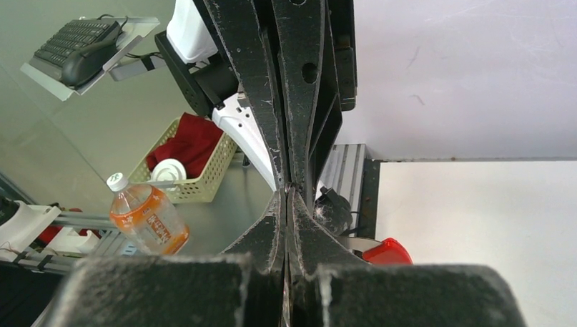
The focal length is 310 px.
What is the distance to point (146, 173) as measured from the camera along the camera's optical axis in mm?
785

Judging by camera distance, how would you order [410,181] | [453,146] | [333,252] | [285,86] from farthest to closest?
[453,146]
[410,181]
[285,86]
[333,252]

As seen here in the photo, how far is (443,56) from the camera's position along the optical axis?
0.56 m

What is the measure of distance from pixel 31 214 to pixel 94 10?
1.872 feet

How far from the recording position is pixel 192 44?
1.226 feet

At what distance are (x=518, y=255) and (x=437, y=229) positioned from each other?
117 mm

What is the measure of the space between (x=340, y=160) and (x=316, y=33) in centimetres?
60.3

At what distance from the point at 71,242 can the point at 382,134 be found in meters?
0.79

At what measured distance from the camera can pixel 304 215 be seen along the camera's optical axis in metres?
0.11

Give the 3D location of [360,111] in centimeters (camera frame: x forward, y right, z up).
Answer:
(69.0, 16.1, 11.7)

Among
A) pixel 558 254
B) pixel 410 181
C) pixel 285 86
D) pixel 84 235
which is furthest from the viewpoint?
pixel 84 235

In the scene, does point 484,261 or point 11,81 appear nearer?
point 484,261

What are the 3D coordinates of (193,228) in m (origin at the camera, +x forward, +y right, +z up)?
(0.676, -0.208, -0.142)

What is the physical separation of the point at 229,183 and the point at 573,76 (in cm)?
71.3

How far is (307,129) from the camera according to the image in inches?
5.81

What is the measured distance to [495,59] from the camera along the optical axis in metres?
0.54

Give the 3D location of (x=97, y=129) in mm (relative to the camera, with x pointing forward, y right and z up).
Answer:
(1275, -794, 140)

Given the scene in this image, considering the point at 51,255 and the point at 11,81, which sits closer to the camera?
the point at 51,255

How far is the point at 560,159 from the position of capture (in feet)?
1.93

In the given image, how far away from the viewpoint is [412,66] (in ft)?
1.94

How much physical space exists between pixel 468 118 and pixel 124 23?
68.9 cm

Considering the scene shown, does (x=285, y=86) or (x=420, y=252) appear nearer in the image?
(x=285, y=86)

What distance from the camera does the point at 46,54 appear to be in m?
0.64
